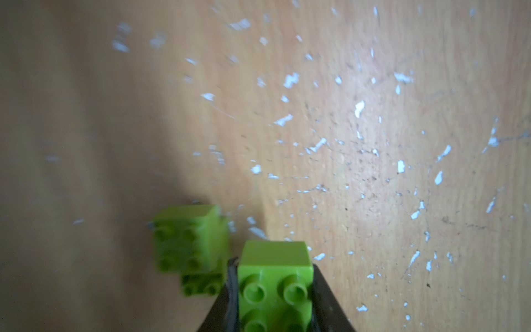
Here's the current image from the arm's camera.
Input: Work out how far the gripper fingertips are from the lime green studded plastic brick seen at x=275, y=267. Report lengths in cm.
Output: 2.7 cm
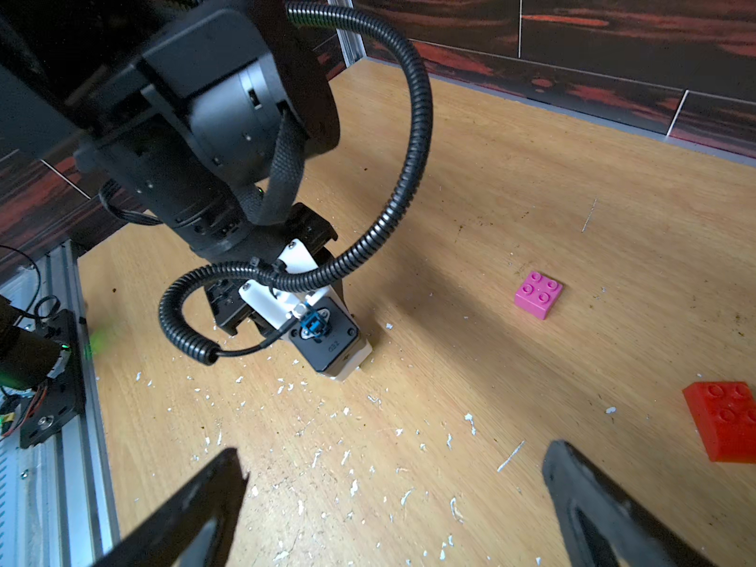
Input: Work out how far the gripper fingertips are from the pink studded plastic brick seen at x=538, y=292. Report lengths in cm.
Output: 25.6 cm
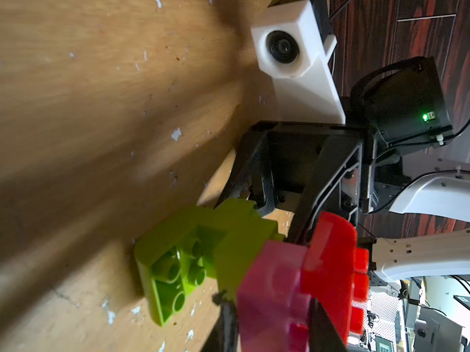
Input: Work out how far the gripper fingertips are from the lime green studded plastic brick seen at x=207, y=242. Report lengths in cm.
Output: 4.9 cm
